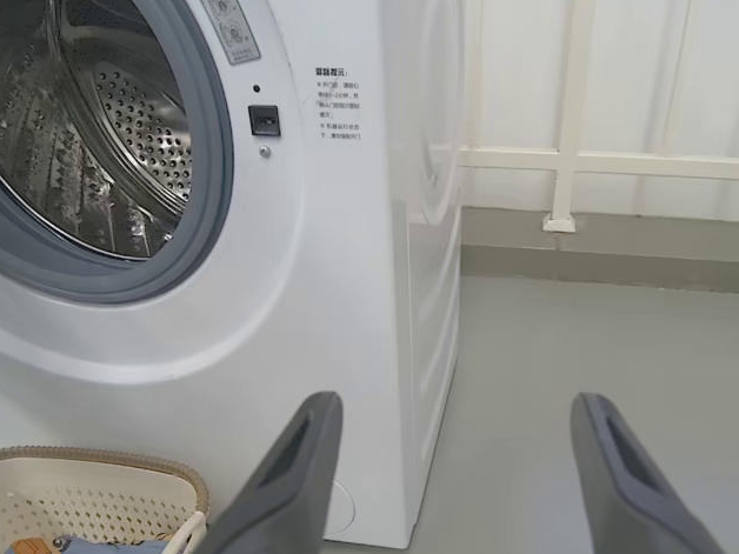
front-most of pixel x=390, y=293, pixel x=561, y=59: Pixel x=390, y=293
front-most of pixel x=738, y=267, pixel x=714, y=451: Pixel x=714, y=451
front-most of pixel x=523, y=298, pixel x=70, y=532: Pixel x=70, y=532
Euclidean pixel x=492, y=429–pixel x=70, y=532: 50.5 cm
